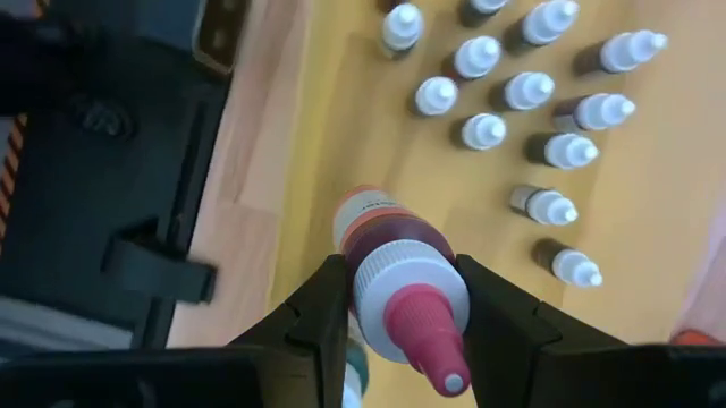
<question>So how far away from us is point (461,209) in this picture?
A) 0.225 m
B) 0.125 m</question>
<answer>A) 0.225 m</answer>
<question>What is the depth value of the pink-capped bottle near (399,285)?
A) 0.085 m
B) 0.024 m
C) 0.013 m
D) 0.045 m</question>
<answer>A) 0.085 m</answer>
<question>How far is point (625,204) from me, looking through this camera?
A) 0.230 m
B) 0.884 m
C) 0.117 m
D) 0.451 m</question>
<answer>A) 0.230 m</answer>
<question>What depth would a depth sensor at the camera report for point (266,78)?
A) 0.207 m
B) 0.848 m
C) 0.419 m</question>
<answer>A) 0.207 m</answer>
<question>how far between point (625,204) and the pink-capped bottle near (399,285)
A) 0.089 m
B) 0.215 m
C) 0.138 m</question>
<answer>B) 0.215 m</answer>
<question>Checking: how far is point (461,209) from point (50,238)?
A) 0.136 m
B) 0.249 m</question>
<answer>B) 0.249 m</answer>
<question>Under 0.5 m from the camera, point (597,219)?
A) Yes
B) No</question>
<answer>A) Yes</answer>
